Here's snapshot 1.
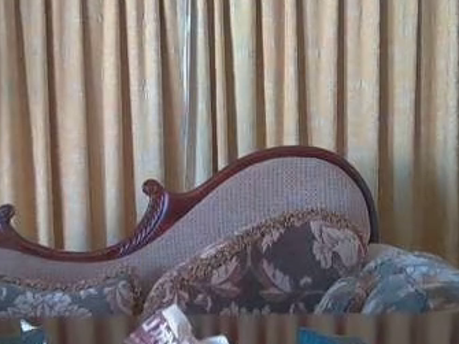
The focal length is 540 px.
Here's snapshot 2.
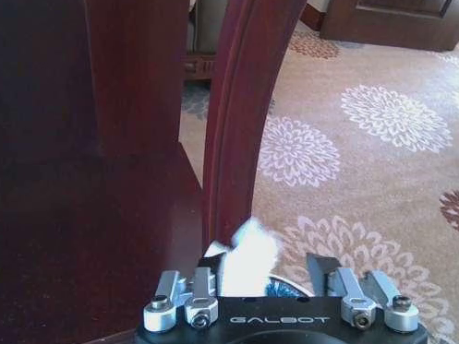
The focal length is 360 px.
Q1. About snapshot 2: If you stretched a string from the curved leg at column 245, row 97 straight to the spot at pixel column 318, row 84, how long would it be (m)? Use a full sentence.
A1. The 3D distance between the curved leg at column 245, row 97 and the spot at pixel column 318, row 84 comes to 1.11 m.

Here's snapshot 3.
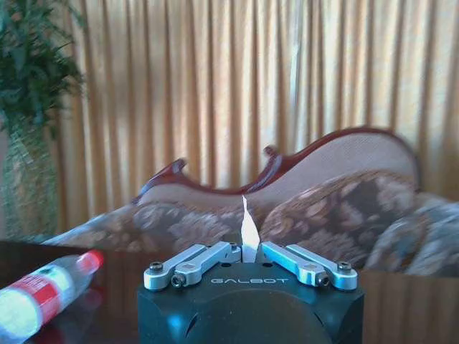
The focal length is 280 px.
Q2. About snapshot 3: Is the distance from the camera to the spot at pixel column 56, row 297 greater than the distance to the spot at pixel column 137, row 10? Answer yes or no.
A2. no

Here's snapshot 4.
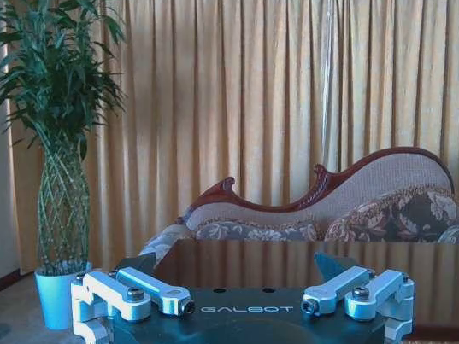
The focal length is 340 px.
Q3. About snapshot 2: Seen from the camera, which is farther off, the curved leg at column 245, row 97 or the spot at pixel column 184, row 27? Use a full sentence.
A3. Of the curved leg at column 245, row 97 and the spot at pixel column 184, row 27, the more remote from the camera is the spot at pixel column 184, row 27.

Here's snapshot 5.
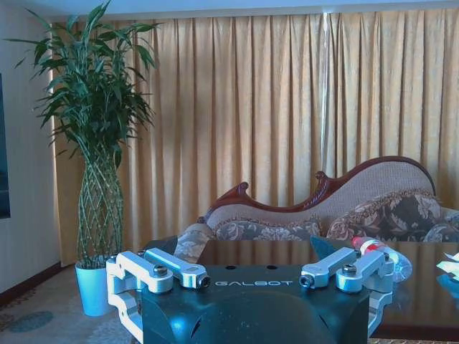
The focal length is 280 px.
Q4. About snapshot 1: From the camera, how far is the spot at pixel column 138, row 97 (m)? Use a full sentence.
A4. The spot at pixel column 138, row 97 is at a depth of 2.48 m.

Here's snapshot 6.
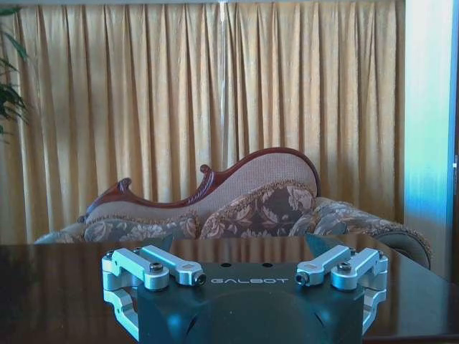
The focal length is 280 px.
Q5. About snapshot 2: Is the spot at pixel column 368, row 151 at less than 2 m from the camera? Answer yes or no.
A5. yes

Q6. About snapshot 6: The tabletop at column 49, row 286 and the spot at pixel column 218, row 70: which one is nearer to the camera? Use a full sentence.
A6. Of the tabletop at column 49, row 286 and the spot at pixel column 218, row 70, the shallower in depth is the tabletop at column 49, row 286.

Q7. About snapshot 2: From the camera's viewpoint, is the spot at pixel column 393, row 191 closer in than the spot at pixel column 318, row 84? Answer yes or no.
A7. yes

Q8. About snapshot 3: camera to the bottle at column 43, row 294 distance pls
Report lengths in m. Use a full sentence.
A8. The camera is separated from the bottle at column 43, row 294 by 0.33 m.

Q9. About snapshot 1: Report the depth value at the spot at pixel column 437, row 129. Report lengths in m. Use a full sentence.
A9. Seen from the camera, the spot at pixel column 437, row 129 lies at a depth of 2.65 m.

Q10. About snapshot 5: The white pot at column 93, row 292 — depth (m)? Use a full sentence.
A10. The camera sees the white pot at column 93, row 292 at a depth of 1.92 m.

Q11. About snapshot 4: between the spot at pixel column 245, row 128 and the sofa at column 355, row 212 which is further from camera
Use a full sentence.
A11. Between the sofa at column 355, row 212 and the spot at pixel column 245, row 128, the one that lies farther from the camera is the spot at pixel column 245, row 128.

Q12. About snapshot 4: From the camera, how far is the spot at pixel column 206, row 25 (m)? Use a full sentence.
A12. Seen from the camera, the spot at pixel column 206, row 25 lies at a depth of 2.62 m.

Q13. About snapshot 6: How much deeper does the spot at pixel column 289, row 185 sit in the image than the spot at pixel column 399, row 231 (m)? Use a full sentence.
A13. From the camera, the spot at pixel column 289, row 185 is more distant than the spot at pixel column 399, row 231 by 0.60 m.

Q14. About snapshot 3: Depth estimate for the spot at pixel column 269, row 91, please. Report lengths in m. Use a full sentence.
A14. Relative to the camera, the spot at pixel column 269, row 91 sits at a depth of 2.10 m.

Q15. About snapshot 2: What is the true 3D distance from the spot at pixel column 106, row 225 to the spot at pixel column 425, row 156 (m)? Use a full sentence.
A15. The Euclidean distance from the spot at pixel column 106, row 225 to the spot at pixel column 425, row 156 measures 1.02 m.

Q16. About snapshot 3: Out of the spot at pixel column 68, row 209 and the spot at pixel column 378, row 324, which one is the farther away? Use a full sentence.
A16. Depth comparison of the spot at pixel column 68, row 209 and the spot at pixel column 378, row 324: the farther is the spot at pixel column 68, row 209.

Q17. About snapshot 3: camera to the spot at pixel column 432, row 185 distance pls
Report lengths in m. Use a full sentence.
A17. The range from the camera to the spot at pixel column 432, row 185 is 2.01 m.

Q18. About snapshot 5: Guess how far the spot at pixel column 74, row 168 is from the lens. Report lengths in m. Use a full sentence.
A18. From where the picture was taken, the spot at pixel column 74, row 168 is about 2.69 m away.

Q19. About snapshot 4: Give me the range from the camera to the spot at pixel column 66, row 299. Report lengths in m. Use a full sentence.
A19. The spot at pixel column 66, row 299 lies at roughly 1.83 m from the camera.

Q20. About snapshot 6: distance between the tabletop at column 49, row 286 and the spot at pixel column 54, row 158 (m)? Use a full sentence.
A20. From the tabletop at column 49, row 286 to the spot at pixel column 54, row 158 it is 2.28 m.

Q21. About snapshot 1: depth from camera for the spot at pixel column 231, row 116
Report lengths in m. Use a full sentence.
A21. The distance between the lens and the spot at pixel column 231, row 116 is 2.57 m.

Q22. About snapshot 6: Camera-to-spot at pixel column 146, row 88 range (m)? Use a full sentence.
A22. As far as I can tell, the spot at pixel column 146, row 88 is 2.45 m from the camera.

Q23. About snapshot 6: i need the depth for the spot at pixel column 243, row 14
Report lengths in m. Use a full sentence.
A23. The scene depth at the spot at pixel column 243, row 14 is 2.46 m.

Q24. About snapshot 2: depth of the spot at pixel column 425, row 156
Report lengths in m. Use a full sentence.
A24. Measured from the camera, the spot at pixel column 425, row 156 is 1.17 m away.

